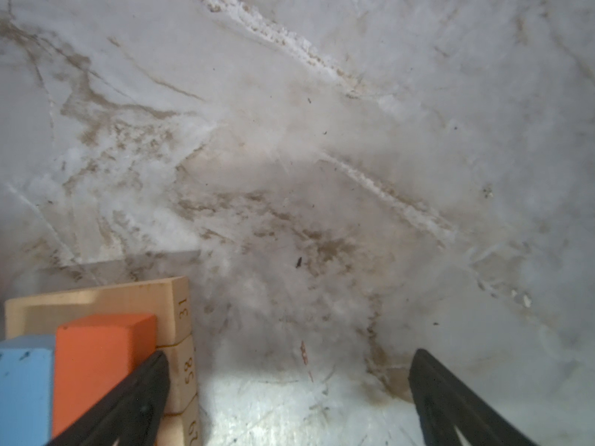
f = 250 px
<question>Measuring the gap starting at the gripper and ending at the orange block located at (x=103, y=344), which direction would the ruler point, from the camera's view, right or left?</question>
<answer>Left.</answer>
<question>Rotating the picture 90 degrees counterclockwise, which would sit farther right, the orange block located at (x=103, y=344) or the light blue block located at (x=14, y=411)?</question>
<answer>The light blue block.</answer>
